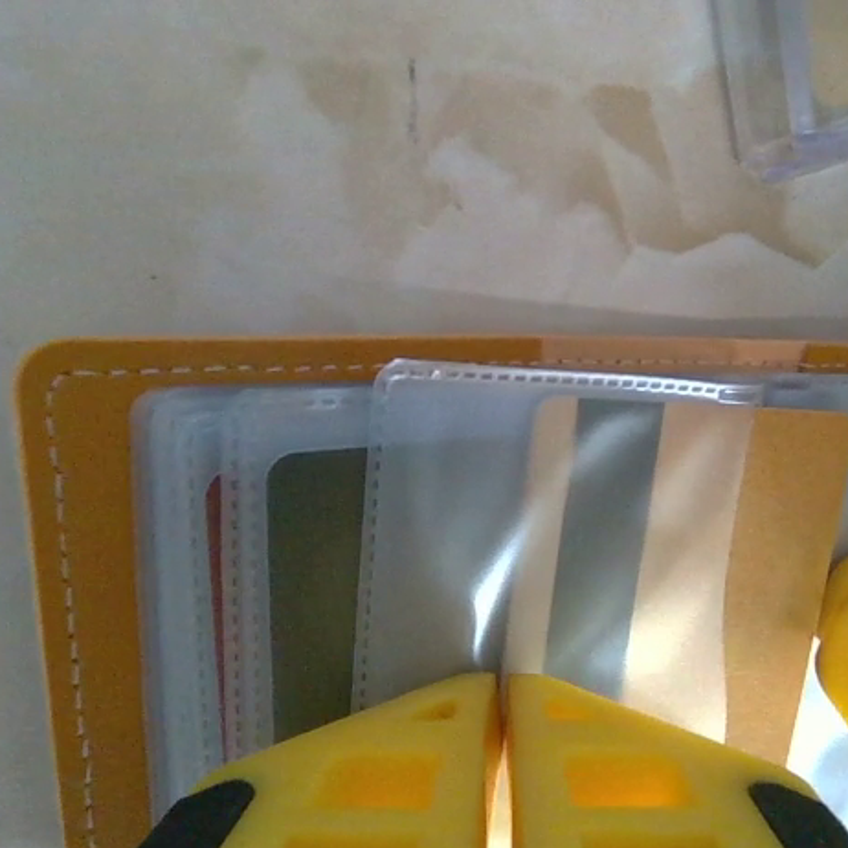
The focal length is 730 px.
To tow the tan credit card at x=779, y=549 farther from the dark card at x=311, y=569, which way should the robot drag it, left or right?
[A] right
[B] left

[A]

If I pad the canvas so the tan credit card at x=779, y=549 ends up centred, which side needs the extra padding, right or left?
[A] right
[B] left

[A]

